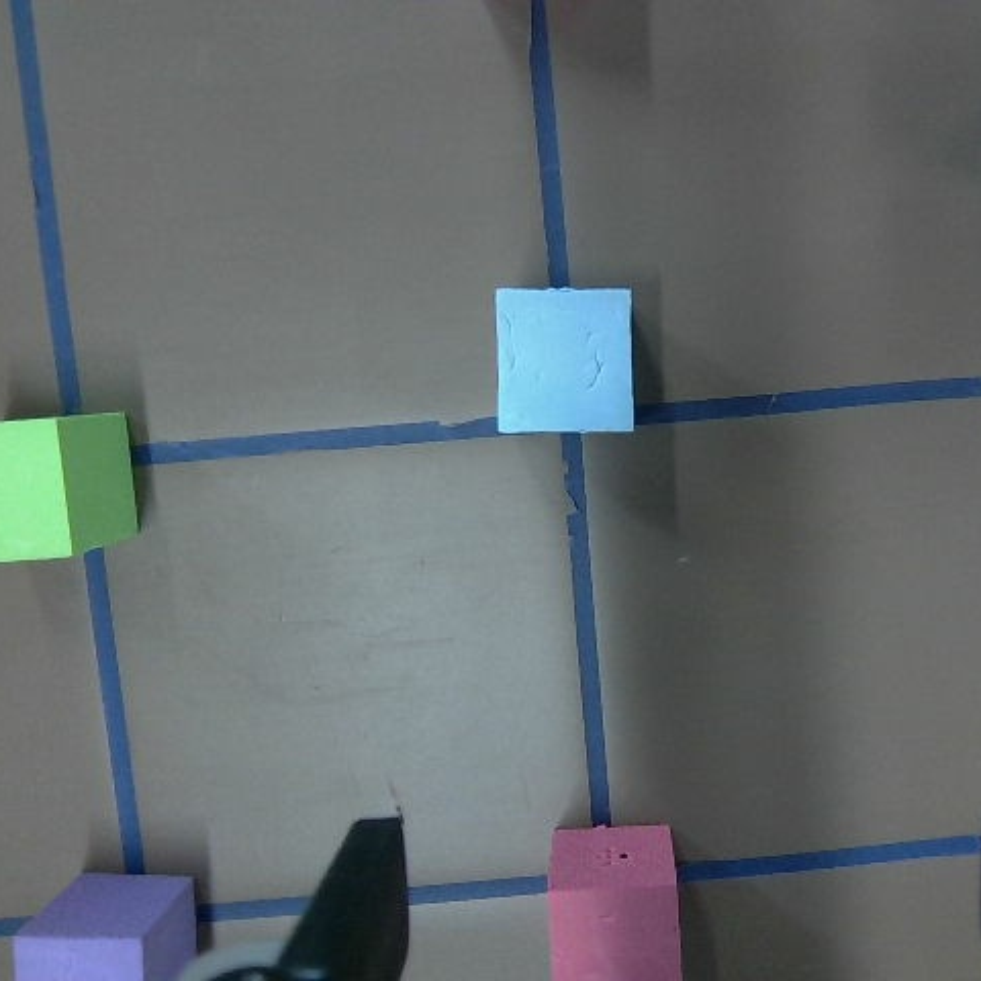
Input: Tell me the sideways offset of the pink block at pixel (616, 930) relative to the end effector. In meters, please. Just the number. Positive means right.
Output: -0.014
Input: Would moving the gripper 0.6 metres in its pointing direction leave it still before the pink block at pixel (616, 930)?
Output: no
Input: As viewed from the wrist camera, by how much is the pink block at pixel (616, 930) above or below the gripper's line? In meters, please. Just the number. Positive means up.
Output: -0.173
